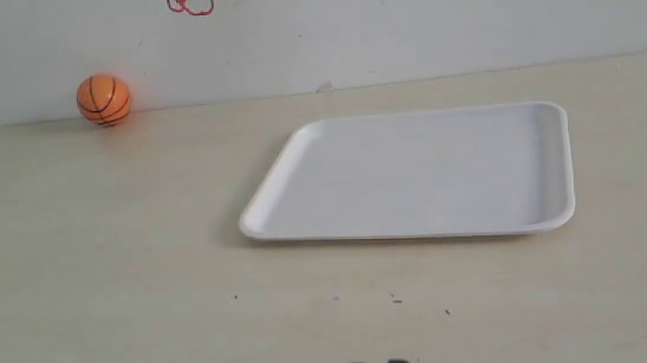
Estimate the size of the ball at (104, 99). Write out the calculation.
Actual span ~ 6.1 cm
Edge pixels: (104, 75), (104, 125)
Span in the image = 125 - 75 = 50 px
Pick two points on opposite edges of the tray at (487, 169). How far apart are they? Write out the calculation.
Actual span ~ 26.3 cm
Edge pixels: (259, 187), (571, 164)
Span in the image = sqrt((571 - 259)**2 + (187 - 164)**2) = 313 px
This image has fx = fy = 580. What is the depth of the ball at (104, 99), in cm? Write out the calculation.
Distance = focal length * actual span / span in the image = 580 * 6.1 / 50 = 70.8 cm
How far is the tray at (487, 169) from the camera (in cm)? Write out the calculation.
Distance = focal length * actual span / span in the image = 580 * 26.3 / 313 = 48.7 cm
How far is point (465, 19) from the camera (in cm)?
60.8
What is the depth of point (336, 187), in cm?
50.8
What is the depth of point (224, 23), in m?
0.658
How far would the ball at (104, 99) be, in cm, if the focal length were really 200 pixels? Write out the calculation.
Distance = focal length * actual span / span in the image = 200 * 6.1 / 50 = 24.4 cm
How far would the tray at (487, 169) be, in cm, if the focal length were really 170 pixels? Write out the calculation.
Distance = focal length * actual span / span in the image = 170 * 26.3 / 313 = 14.3 cm
